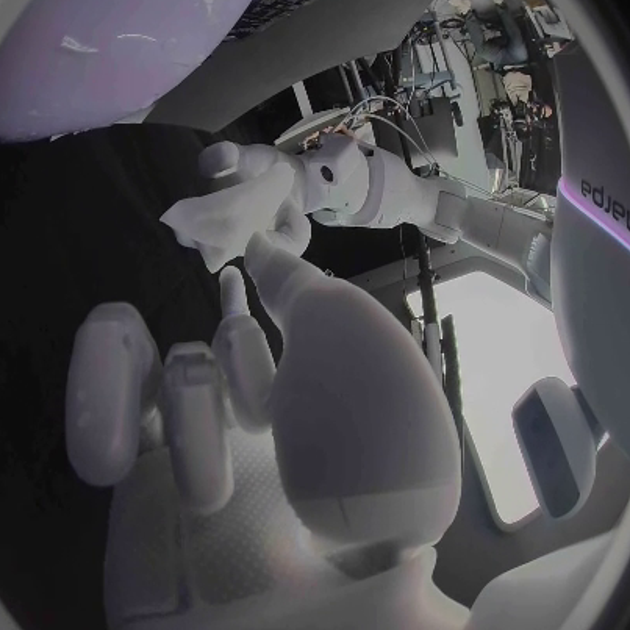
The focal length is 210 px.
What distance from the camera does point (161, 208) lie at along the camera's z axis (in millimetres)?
634

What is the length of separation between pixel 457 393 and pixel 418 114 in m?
1.363

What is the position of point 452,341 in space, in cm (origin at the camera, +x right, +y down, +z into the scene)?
(39.2, 5.7, 53.2)

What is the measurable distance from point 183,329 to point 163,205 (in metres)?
0.409

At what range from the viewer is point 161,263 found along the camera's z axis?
61.3 cm

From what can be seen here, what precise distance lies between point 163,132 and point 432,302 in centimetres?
121.9

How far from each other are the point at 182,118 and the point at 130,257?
0.384 metres

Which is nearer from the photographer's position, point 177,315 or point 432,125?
point 177,315

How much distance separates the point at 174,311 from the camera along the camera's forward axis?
0.643 m

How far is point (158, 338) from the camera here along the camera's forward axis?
1.807 feet

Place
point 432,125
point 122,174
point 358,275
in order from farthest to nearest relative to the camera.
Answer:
point 358,275
point 432,125
point 122,174

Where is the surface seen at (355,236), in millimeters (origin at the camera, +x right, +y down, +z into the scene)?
(583, -877, 2878)

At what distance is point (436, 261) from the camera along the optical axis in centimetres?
256.9

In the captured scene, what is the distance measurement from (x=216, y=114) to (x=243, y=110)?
9.4cm

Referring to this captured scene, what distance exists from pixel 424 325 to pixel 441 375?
0.447 ft

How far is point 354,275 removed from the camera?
315.2 centimetres

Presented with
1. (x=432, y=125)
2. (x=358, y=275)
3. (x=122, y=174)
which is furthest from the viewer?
(x=358, y=275)

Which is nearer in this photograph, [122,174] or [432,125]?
[122,174]

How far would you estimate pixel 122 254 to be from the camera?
452mm

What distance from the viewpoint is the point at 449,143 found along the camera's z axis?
1.088 meters

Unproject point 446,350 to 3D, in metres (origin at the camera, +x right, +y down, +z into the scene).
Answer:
(0.376, 0.078, 0.539)

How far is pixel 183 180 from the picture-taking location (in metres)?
0.777
